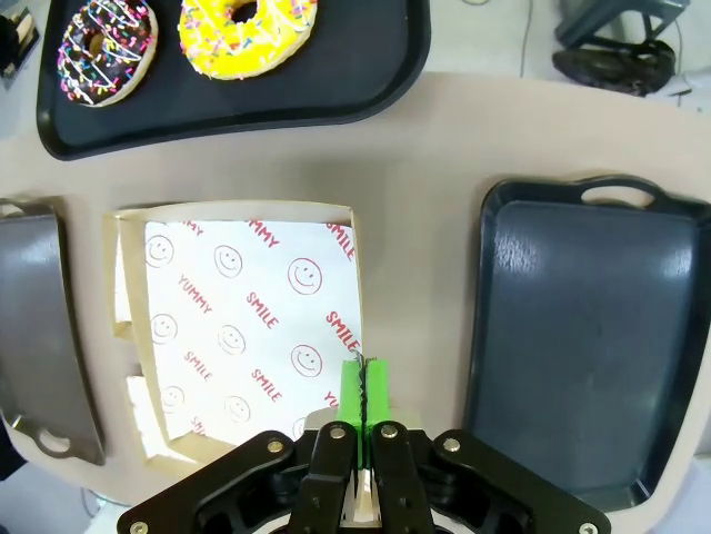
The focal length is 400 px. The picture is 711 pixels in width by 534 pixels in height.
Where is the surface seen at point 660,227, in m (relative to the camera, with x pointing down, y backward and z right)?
(-0.052, -0.333, 0.316)

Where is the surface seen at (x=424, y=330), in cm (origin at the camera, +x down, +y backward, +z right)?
(5.3, -39.1, 6.7)

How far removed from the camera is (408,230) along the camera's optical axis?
0.373 m

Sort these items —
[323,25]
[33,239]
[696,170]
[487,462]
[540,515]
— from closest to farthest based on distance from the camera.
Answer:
[540,515] < [487,462] < [323,25] < [696,170] < [33,239]

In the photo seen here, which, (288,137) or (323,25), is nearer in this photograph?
(323,25)

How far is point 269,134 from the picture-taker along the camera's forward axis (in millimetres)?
370

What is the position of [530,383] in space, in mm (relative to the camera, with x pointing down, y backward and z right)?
(110, -384, 181)

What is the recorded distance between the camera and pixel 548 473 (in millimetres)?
405

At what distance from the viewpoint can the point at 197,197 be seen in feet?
1.287

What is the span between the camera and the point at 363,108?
229mm

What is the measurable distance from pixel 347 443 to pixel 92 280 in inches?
18.41

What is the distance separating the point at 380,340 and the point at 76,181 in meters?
0.417

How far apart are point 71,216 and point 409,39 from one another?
1.468 feet

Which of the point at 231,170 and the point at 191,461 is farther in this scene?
the point at 191,461

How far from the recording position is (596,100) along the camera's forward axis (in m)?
0.323

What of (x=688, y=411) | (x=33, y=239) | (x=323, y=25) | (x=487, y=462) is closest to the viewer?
(x=487, y=462)

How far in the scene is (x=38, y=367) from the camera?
481 millimetres

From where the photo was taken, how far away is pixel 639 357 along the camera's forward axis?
0.363m

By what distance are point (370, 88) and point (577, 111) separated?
0.762 feet

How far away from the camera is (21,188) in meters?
0.423

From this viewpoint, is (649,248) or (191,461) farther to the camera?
(191,461)

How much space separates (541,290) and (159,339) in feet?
1.326

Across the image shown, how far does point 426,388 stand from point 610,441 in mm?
245
